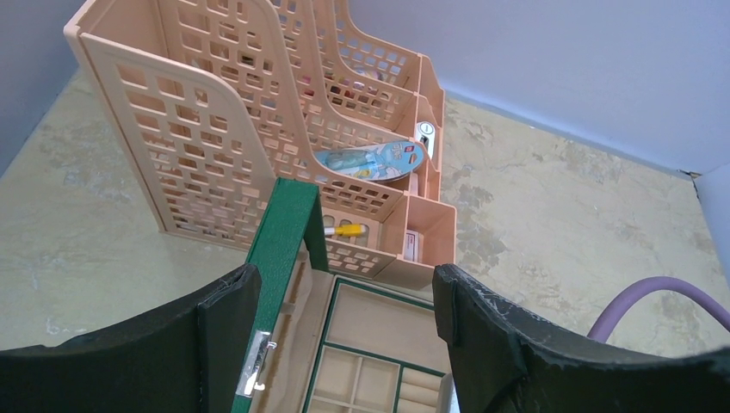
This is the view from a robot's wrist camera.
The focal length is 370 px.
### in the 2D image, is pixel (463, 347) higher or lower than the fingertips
lower

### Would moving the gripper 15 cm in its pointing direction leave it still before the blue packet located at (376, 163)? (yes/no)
yes

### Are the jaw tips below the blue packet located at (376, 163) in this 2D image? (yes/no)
yes

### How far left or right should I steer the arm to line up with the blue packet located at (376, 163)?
right by 0.015 m

